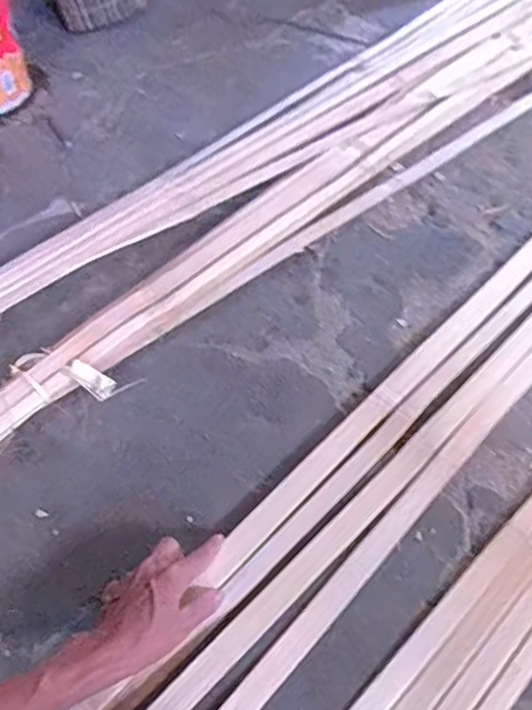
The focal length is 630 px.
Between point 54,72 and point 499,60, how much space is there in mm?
750

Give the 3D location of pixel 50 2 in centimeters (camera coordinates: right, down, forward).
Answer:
(-40.0, -64.6, 118.0)

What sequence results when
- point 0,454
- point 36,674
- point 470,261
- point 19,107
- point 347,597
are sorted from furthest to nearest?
point 19,107, point 470,261, point 0,454, point 347,597, point 36,674

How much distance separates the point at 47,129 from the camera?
1.04m

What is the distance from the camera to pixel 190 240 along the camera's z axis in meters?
0.88

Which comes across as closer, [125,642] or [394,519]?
[125,642]

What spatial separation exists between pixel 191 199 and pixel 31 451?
417 millimetres

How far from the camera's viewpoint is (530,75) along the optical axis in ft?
3.63

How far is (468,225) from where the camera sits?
904mm

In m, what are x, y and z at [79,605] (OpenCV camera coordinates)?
(-0.182, 0.244, 0.587)

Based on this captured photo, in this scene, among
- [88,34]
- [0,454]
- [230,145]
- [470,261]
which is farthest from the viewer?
[88,34]

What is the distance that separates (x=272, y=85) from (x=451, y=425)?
2.174ft

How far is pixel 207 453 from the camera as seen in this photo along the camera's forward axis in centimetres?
68.1

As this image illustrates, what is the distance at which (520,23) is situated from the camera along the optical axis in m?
1.17

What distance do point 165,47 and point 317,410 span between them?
80.8 centimetres

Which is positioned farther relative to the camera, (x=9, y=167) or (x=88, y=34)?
(x=88, y=34)

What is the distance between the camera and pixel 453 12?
1.19 meters

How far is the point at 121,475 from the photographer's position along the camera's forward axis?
66.7cm

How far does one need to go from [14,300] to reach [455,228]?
1.971 feet

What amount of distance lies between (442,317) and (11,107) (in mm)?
780

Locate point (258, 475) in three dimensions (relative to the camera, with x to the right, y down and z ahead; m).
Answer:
(-0.009, 0.131, 0.669)

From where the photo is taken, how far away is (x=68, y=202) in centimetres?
91.8

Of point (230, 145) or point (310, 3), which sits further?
point (310, 3)
